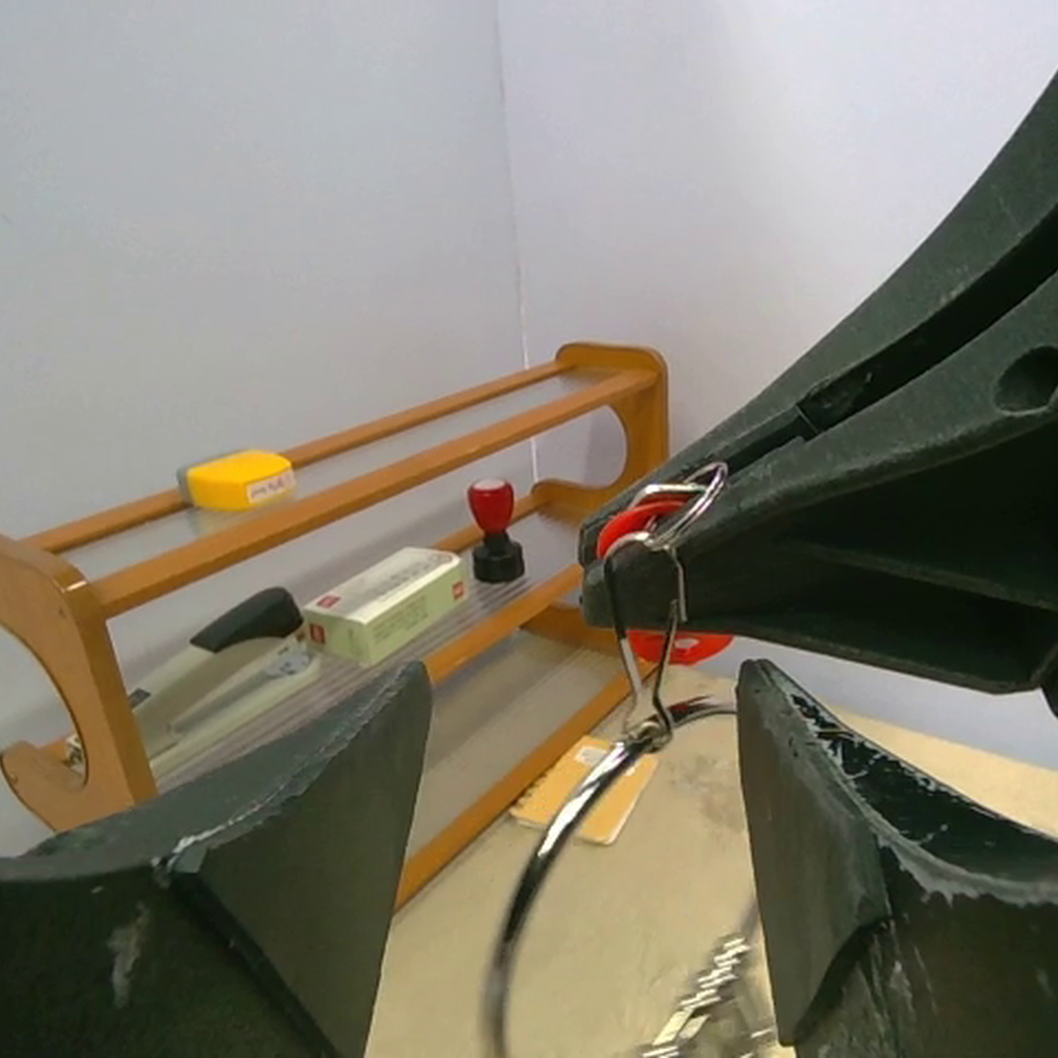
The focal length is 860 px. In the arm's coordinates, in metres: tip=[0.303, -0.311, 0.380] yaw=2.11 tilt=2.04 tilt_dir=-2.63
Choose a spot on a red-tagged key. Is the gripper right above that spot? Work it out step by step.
Red-tagged key: at (693, 649)
Where the gripper would land: (580, 680)
Gap right in the image ~ 0.021 m
Gap up in the image ~ 0.014 m
Image right, in the arm's axes = (cos(yaw), sin(yaw)) = (cos(2.11), sin(2.11)) = (-0.513, 0.858)
Image up, in the arm's axes = (-sin(yaw), cos(yaw)) = (-0.858, -0.513)
Move = gap right * image right + gap up * image up = 0.021 * (-0.513, 0.858) + 0.014 * (-0.858, -0.513) = (-0.023, 0.011) m
Goal = tip + move = (0.303, -0.311) + (-0.023, 0.011) = (0.280, -0.300) m
Distance to move = sqrt((-0.023)**2 + 0.011**2) = 0.025 m
Lined up (within 0.02 m)? 0.025 >= 0.02, so no
